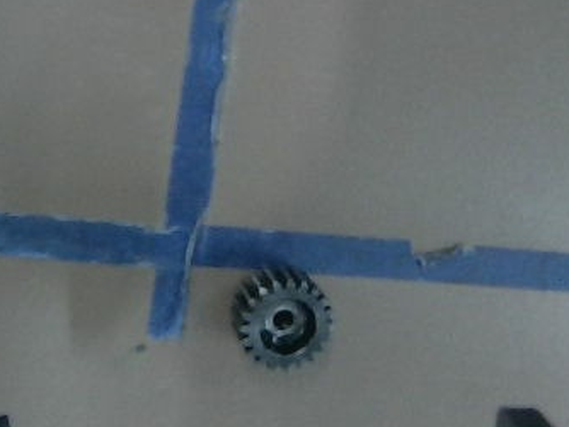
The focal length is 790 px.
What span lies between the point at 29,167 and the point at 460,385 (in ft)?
0.392

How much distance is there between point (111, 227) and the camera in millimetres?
174

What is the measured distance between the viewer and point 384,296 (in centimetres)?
19.7

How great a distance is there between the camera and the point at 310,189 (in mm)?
184

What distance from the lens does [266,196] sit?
7.16 inches

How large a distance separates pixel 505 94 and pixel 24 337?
12.4cm

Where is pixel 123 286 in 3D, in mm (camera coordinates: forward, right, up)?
(179, -37, -17)

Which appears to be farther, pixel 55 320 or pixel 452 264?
pixel 452 264

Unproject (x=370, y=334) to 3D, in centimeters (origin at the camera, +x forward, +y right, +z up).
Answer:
(19.8, 2.0, -2.9)

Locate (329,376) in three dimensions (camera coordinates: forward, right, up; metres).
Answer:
(0.199, 0.011, -0.039)

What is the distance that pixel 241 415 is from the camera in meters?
0.196

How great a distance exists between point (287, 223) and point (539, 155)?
0.207ft

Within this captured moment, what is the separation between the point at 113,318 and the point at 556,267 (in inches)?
4.30

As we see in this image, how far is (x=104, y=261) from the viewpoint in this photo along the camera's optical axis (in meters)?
0.176

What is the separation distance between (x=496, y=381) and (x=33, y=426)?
115 mm

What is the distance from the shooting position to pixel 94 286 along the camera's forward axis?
0.582 feet

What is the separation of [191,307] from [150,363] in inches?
0.65

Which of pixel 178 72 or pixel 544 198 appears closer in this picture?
pixel 178 72

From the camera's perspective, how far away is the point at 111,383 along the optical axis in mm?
185

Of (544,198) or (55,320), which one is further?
(544,198)

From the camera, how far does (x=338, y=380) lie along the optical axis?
200mm
